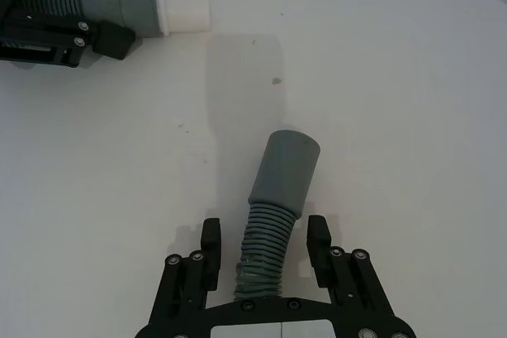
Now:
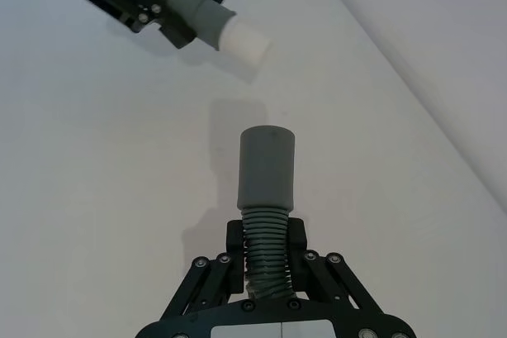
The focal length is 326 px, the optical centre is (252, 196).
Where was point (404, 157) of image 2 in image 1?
[434, 49]
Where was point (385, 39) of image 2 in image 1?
out of view
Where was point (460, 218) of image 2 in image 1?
out of view
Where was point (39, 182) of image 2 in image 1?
out of view
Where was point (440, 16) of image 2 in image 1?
out of view
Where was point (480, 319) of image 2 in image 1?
out of view
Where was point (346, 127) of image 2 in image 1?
[344, 31]
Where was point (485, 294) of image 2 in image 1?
out of view
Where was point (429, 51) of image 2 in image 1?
out of view
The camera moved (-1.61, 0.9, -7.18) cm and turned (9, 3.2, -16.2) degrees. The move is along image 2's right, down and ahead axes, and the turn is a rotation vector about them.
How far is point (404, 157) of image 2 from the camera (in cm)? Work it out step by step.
In image 1: (434, 49)
Lens distortion: small
Without the rotation = (434, 49) rotated by (-9, -3.2, 16.2) degrees = (428, 159)
Shift in x = 428 - 404 = 24 px
Pixels from centre = 428 - 252 = 176 px
Depth = (focal length · move right - pixels from centre · move ahead) / shift = (326 · (-1.61) - 176 · (-7.18)) / 24 = (-524.86 - (-1263.68)) / 24 = 738.82 / 24 = 30.8 cm
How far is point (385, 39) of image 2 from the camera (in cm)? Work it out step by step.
In image 1: out of view, so can't triangulate
Estimated depth ≈ 37.3 cm
